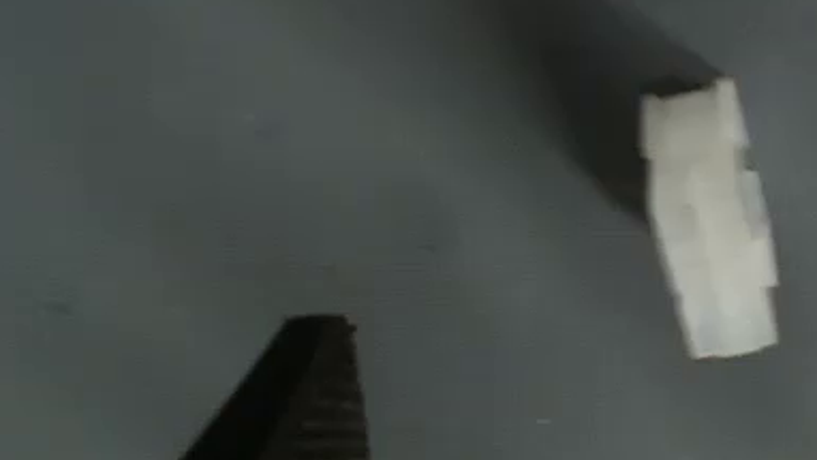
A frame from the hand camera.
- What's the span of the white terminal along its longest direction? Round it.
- 3 cm.
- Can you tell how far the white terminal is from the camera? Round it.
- 15 cm.
